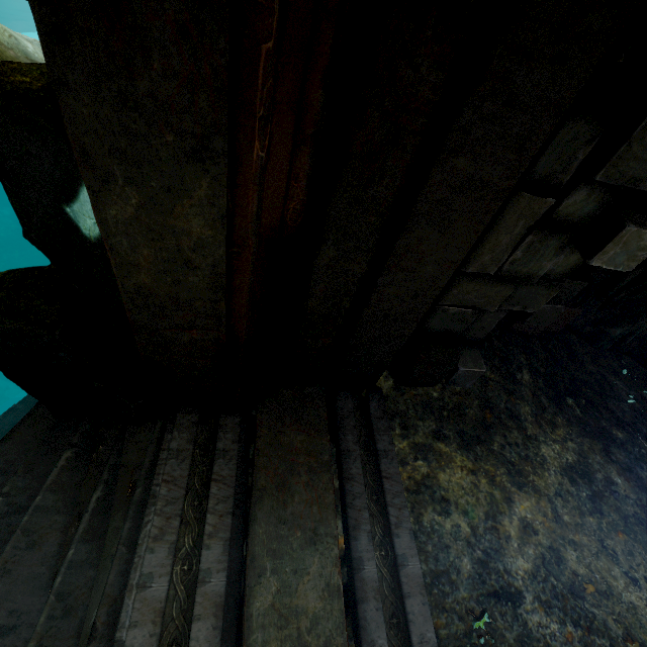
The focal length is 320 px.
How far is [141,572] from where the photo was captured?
1.90 metres

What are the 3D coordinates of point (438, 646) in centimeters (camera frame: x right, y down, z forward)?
(73, 205, 205)

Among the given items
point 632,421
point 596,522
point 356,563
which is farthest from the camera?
point 632,421

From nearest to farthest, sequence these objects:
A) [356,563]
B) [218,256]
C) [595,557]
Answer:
1. [218,256]
2. [356,563]
3. [595,557]

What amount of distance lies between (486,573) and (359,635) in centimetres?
105

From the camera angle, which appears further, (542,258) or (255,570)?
(542,258)

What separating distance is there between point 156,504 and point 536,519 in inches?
117

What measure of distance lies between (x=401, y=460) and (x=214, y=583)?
1.64m

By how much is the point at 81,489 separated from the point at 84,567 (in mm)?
645

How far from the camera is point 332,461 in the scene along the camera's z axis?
2.69 metres

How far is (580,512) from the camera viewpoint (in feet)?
9.32

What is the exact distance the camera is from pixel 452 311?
271cm

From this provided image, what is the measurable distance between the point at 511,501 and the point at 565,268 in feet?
6.53

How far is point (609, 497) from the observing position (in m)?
3.02

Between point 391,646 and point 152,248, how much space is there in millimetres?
2645

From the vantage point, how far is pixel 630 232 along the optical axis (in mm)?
1943

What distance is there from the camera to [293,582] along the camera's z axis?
201 centimetres

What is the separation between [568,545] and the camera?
2.62m

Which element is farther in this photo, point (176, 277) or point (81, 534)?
point (81, 534)

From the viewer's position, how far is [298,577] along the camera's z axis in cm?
204

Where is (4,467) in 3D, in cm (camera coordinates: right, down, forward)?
(-324, 146, 329)

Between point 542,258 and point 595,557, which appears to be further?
point 595,557

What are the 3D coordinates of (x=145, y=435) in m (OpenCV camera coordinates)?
(-1.59, 0.99, 2.88)
